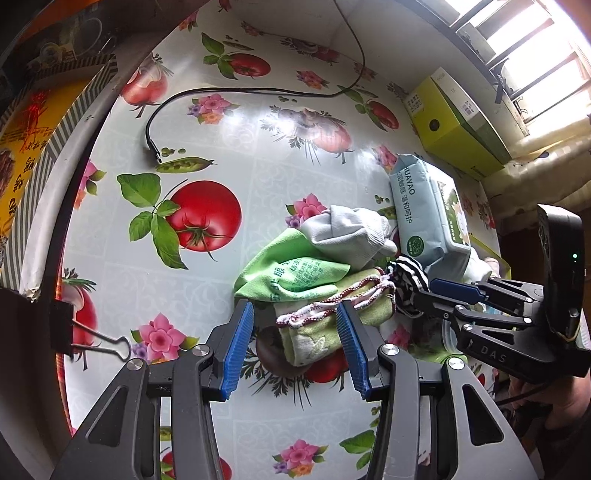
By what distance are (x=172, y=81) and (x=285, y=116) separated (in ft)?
0.510

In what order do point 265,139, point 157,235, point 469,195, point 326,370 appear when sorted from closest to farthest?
point 157,235
point 326,370
point 265,139
point 469,195

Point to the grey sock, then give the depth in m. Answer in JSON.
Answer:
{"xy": [351, 232], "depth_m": 0.188}

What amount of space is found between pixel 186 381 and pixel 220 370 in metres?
0.014

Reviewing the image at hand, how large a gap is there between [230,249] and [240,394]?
0.422 feet

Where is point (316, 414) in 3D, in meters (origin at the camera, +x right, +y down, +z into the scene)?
(0.021, 0.170, 0.176)

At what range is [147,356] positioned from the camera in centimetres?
14.2

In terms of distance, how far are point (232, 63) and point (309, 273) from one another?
31.4 cm

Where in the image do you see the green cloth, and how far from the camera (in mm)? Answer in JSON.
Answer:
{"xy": [294, 273], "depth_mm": 179}

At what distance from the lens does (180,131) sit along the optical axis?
0.663 feet

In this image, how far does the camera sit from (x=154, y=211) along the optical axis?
17.5 cm

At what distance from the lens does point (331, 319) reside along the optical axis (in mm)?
173

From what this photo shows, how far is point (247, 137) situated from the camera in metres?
0.230

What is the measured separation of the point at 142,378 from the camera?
0.056m

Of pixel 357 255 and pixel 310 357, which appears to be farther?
pixel 357 255

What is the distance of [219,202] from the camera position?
200 millimetres

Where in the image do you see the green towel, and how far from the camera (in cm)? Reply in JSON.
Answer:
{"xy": [324, 326], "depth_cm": 16.9}

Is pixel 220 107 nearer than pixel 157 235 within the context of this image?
No

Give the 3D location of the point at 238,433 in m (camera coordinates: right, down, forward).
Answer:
(-0.051, 0.173, 0.147)

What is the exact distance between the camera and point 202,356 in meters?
0.073
